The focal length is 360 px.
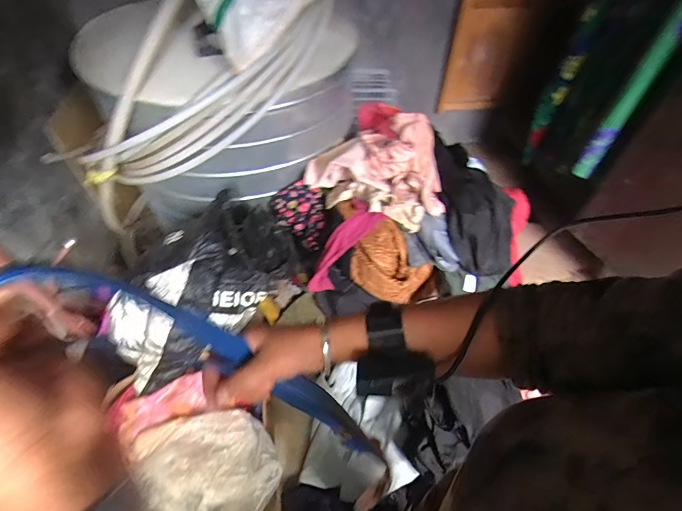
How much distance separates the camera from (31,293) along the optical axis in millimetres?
896

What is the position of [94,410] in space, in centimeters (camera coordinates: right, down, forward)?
(-13.9, 8.8, 20.4)

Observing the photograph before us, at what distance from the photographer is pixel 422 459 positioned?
0.922 m

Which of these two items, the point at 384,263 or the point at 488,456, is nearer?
the point at 488,456

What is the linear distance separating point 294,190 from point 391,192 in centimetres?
32.8

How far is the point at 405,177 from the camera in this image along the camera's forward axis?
1090 mm

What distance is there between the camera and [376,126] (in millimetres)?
1348

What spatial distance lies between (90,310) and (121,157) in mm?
447

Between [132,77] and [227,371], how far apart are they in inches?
36.84

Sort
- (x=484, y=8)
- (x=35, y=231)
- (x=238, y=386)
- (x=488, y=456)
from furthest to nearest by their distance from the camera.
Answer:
(x=484, y=8) > (x=35, y=231) > (x=238, y=386) > (x=488, y=456)

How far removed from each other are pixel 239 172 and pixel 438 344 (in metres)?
1.007

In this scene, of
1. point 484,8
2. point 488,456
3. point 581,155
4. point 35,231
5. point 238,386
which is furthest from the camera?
point 484,8

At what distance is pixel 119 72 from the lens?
0.938 metres

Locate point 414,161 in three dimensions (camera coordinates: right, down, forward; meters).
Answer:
(0.228, -0.292, 1.127)

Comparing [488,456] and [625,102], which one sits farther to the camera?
[625,102]

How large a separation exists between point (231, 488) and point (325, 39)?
1.285 metres

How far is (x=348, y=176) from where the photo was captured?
118.7 centimetres

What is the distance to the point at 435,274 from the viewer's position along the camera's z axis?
1.132 metres

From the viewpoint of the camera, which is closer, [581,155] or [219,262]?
[219,262]

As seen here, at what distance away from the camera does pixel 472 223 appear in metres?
1.037

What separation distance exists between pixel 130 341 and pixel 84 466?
90.8cm

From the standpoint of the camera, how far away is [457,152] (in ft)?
4.017

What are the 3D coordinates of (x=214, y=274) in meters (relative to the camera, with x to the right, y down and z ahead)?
(-0.343, 0.052, 0.987)
